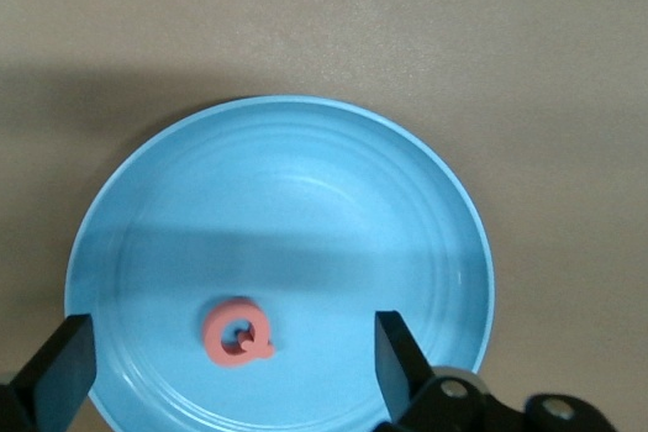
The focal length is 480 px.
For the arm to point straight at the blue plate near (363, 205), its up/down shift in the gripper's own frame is 2.2 centimetres up.
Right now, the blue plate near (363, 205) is 9.5 centimetres from the gripper tips.
